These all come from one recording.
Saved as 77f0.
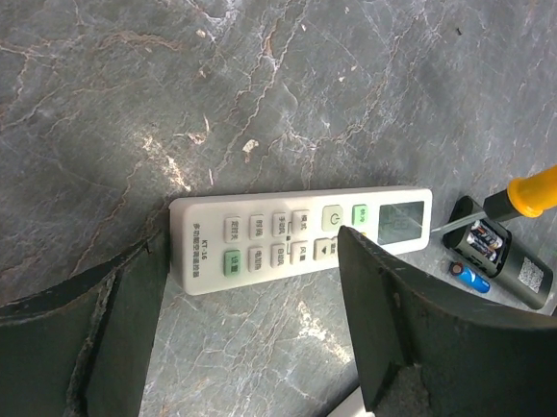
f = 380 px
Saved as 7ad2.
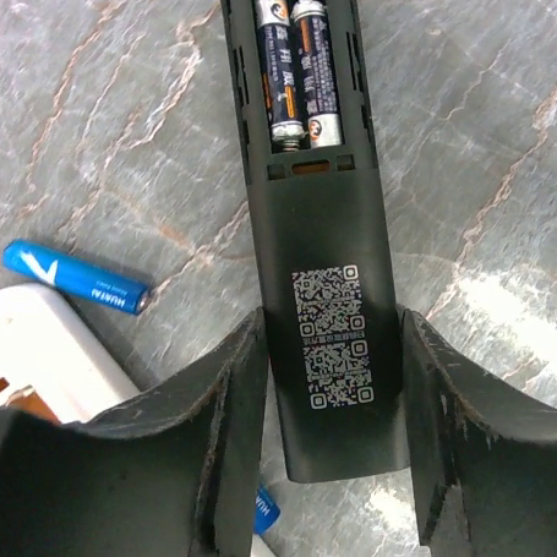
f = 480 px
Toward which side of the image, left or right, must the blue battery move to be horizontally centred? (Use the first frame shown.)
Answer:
Left.
